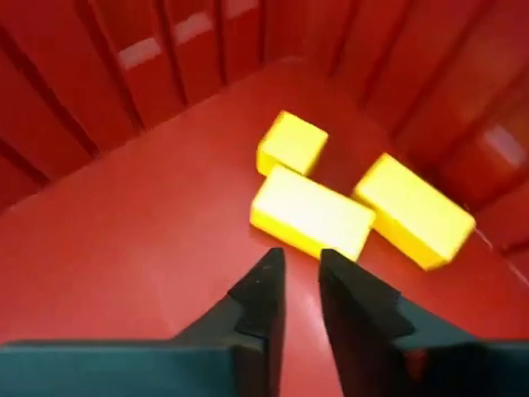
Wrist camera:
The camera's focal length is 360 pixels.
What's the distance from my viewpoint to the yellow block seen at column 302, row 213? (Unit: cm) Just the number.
19.2
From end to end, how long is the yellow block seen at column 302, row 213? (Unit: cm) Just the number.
6.2
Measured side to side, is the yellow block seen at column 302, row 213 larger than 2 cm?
yes
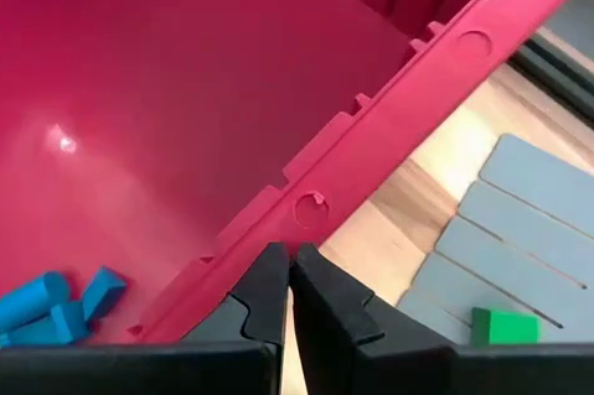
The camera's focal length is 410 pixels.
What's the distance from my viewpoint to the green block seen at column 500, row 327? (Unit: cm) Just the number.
25.5
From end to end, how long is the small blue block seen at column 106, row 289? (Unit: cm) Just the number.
4.0
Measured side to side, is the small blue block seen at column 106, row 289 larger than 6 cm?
no
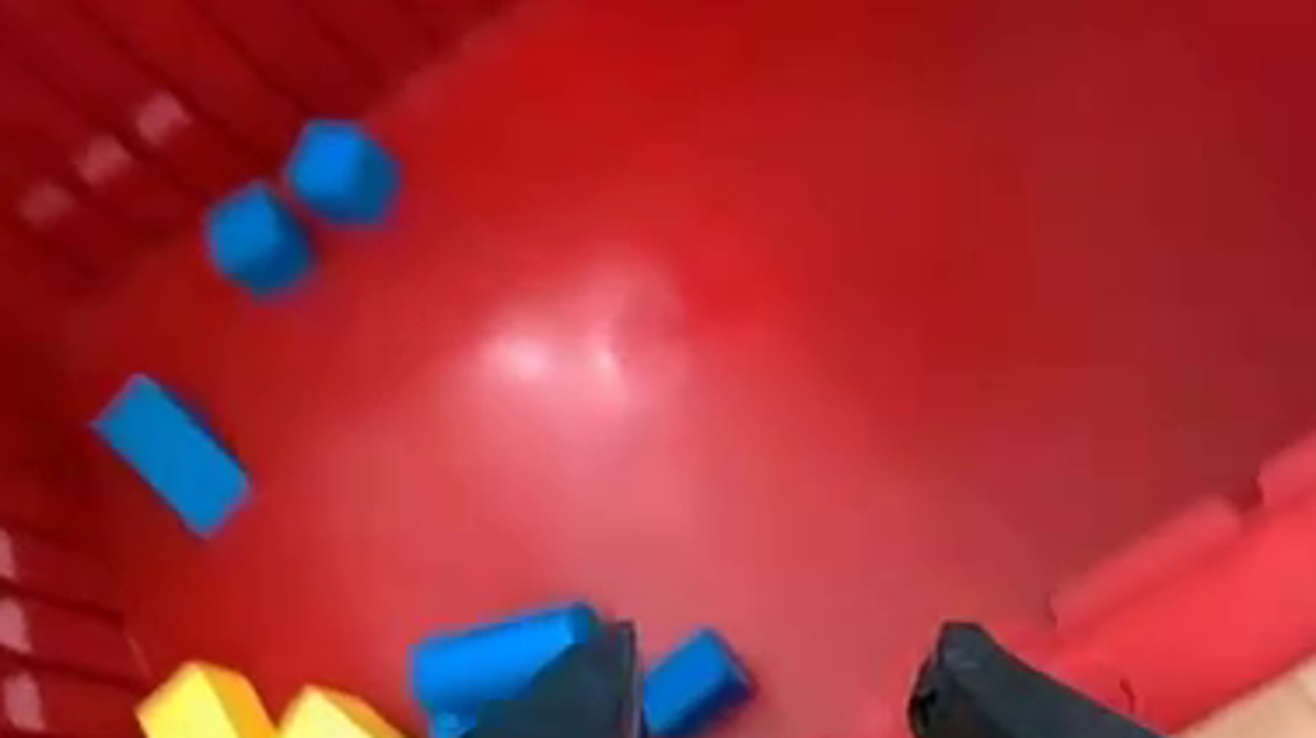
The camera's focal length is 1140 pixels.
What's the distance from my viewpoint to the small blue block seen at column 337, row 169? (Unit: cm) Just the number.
45.8
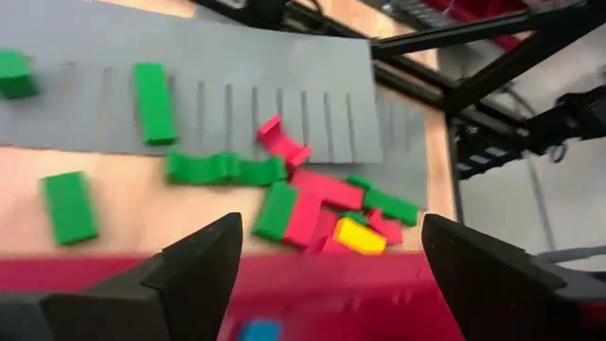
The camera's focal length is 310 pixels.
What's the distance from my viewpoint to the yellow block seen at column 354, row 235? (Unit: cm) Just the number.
35.2
